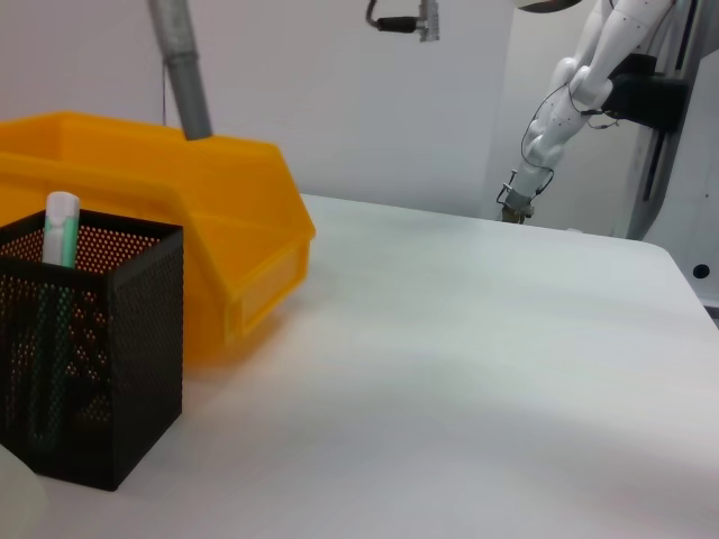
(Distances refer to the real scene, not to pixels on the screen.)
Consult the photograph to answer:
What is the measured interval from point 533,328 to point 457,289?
3.23 inches

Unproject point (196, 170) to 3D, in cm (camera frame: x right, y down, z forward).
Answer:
(-11.6, -7.6, 50.9)

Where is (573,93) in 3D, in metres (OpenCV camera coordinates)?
(0.574, -0.465, 1.792)

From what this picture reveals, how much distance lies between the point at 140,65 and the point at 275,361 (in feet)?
1.723

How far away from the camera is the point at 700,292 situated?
2011 mm

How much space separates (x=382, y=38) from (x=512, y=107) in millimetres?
1714

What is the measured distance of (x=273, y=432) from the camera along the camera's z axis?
37.2 centimetres

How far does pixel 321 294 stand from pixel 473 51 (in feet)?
1.258

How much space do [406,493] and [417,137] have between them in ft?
1.814

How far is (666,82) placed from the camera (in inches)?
71.37

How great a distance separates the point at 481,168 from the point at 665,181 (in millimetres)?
1320

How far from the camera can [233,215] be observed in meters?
0.511

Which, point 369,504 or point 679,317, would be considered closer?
point 369,504

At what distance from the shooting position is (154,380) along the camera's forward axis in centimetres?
33.8

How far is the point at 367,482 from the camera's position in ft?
1.113

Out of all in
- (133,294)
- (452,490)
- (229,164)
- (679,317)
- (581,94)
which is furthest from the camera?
(581,94)

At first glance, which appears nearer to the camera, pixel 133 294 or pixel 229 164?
pixel 133 294

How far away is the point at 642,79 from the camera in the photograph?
1819 mm

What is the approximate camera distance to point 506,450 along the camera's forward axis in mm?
374

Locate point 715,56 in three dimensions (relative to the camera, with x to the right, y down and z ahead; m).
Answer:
(0.933, -0.556, 1.776)

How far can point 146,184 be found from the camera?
14.70 inches

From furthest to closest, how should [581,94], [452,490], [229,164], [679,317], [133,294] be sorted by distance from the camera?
[581,94] → [679,317] → [229,164] → [452,490] → [133,294]

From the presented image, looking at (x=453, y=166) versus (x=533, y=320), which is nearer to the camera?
(x=533, y=320)
